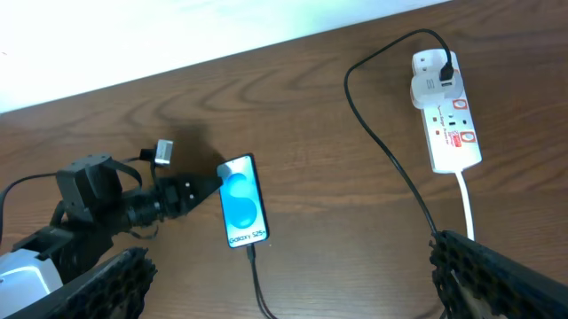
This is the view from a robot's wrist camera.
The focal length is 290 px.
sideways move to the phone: 74 mm left
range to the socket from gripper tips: 429 mm
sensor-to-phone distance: 522 mm
